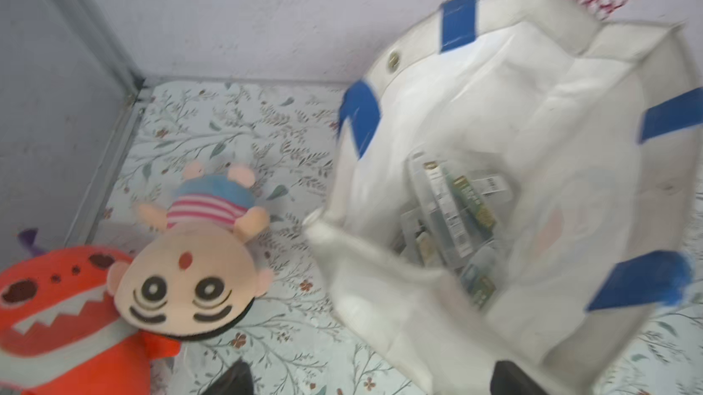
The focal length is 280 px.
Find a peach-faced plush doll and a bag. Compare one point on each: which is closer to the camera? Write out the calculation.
Peach-faced plush doll: pixel (188, 288), depth ≈ 24.0 cm
Bag: pixel (547, 88), depth ≈ 28.6 cm
Comparison: 24.0 < 28.6
Closer: peach-faced plush doll
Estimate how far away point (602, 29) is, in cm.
24.1
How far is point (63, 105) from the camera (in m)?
0.375
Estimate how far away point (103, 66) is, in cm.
43.4
